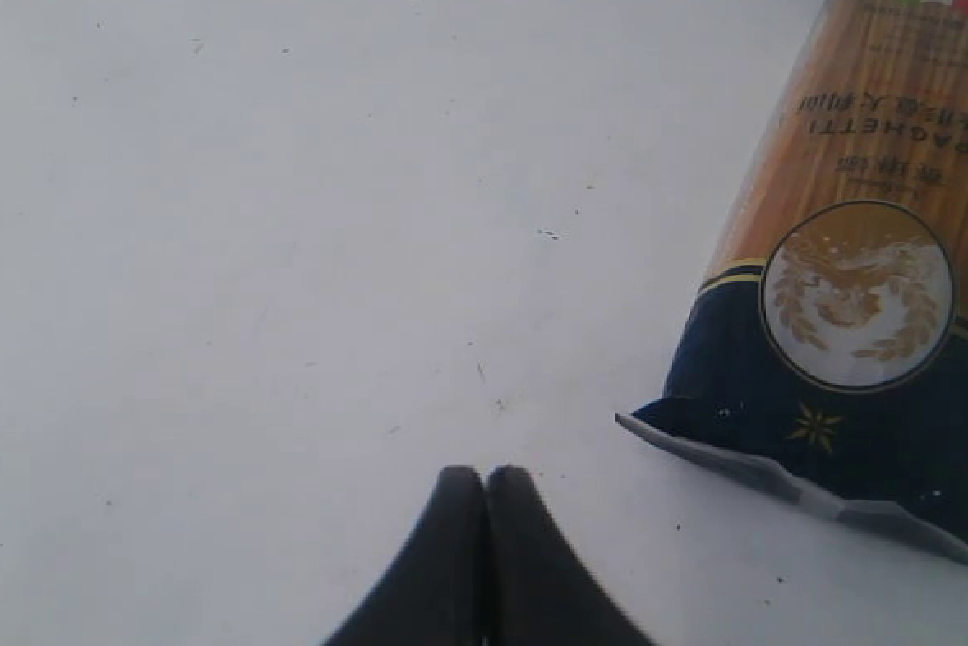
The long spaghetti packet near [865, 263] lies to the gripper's right.
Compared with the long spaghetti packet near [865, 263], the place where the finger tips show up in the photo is lower.
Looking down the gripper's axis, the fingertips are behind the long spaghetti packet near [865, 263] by 13.8cm.
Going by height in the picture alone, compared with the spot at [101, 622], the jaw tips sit higher.
